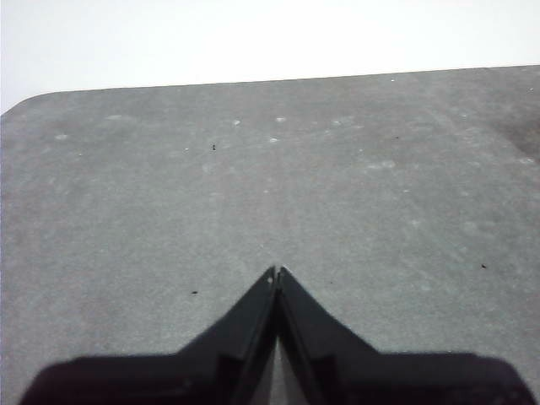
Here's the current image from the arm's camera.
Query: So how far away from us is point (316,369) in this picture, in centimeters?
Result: The range from the camera to point (316,369) is 6.9 centimeters.
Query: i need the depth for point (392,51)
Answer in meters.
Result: Looking through the camera, point (392,51) is about 0.698 meters away.
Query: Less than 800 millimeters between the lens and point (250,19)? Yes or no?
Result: yes
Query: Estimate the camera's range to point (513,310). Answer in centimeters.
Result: Along the camera's viewing axis, point (513,310) is 25.6 centimeters out.
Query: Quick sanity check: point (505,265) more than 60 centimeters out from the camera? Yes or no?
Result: no
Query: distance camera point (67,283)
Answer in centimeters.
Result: Looking through the camera, point (67,283) is about 28.8 centimeters away.
